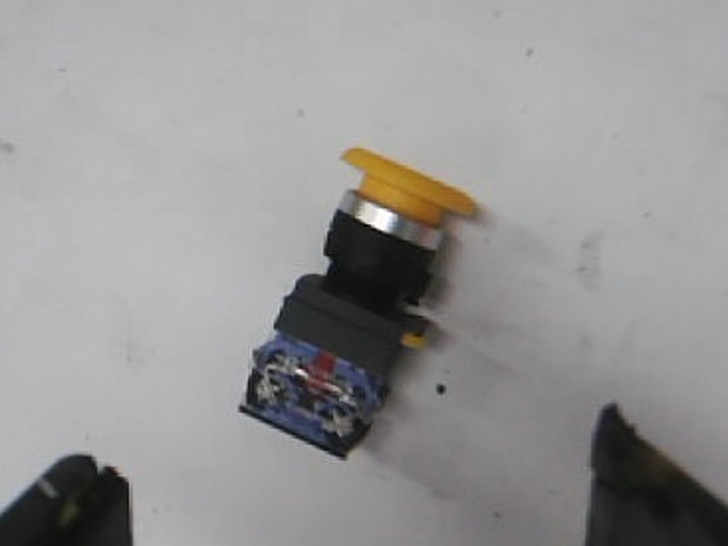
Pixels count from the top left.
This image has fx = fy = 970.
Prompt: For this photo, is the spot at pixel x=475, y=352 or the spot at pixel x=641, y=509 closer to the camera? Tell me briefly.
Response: The spot at pixel x=641, y=509 is in front.

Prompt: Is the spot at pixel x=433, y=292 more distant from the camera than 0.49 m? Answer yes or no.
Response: No.

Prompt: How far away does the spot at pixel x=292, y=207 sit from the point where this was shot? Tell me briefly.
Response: 0.287 m from the camera.

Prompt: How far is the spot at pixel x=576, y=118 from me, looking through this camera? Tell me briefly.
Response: I'd say 0.280 m.

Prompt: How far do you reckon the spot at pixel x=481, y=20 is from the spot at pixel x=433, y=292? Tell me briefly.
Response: Just about 0.079 m.

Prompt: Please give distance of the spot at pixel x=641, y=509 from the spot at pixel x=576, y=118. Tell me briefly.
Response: It's about 0.197 m.

